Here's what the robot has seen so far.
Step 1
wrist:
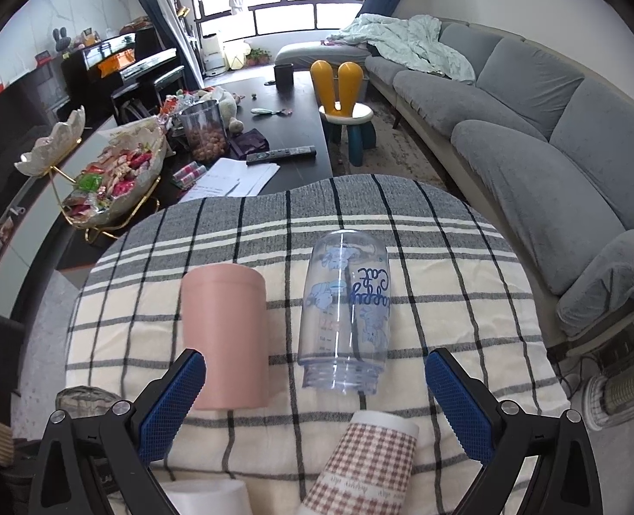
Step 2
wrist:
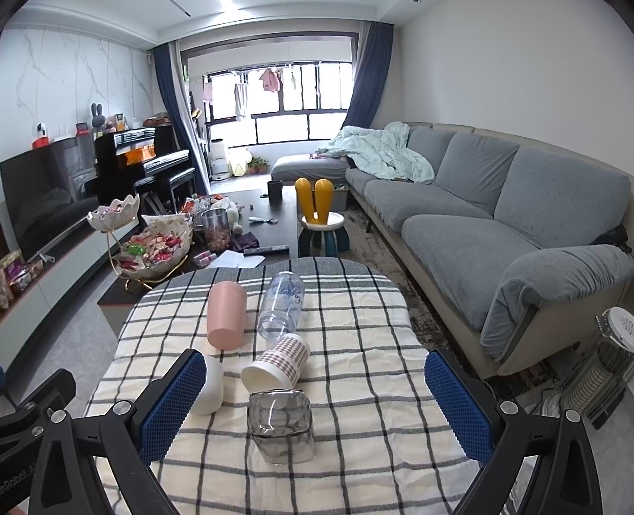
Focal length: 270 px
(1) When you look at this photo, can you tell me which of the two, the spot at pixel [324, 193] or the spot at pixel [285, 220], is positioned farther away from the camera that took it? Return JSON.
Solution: {"result": "spot at pixel [324, 193]"}
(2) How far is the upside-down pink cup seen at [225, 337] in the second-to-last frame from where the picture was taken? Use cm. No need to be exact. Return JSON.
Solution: {"result_cm": 17}
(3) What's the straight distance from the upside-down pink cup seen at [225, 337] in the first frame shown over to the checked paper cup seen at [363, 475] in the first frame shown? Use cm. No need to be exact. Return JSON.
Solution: {"result_cm": 13}
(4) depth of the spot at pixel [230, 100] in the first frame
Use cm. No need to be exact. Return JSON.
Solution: {"result_cm": 70}
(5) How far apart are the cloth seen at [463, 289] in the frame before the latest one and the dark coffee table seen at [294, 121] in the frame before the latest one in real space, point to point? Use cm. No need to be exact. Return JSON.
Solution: {"result_cm": 68}
